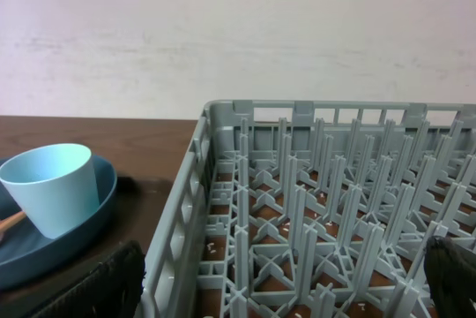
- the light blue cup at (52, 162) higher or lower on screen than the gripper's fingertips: higher
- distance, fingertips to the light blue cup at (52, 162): 32.6 centimeters
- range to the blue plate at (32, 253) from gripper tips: 25.2 centimeters
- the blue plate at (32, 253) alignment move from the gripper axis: 20.5 centimeters left, then 9.9 centimeters down
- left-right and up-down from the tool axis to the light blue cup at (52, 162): 24.6 centimeters left, then 6.2 centimeters down
